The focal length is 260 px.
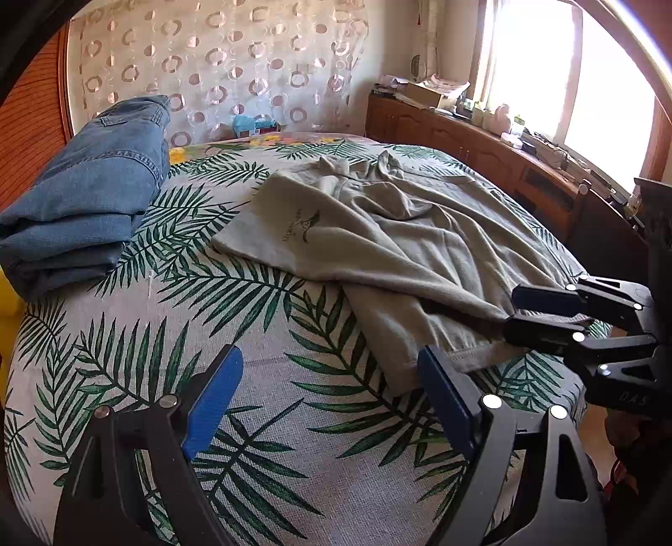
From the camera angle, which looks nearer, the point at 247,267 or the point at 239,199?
the point at 247,267

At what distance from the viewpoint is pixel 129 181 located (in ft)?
0.519

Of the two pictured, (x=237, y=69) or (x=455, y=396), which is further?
(x=237, y=69)

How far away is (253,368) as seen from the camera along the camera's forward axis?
0.129 meters

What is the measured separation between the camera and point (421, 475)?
95mm

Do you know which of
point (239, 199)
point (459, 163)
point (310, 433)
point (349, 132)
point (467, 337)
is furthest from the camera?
point (349, 132)

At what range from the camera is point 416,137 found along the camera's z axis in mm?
1561

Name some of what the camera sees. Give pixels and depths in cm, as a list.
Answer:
- bed (261,357): 13.5 cm

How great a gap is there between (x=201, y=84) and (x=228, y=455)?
2051 mm

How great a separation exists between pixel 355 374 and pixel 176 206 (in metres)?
0.239

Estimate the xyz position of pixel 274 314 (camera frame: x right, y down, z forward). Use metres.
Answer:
(-0.033, 0.019, 0.155)

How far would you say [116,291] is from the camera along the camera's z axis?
151 millimetres

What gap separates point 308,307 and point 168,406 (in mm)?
107

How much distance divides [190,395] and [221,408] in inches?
0.69

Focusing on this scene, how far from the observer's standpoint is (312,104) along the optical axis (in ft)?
5.546

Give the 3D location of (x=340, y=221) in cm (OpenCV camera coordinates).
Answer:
(0.9, -4.8, 20.2)

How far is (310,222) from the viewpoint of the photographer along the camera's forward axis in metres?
0.208

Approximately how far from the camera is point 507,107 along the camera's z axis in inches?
42.33
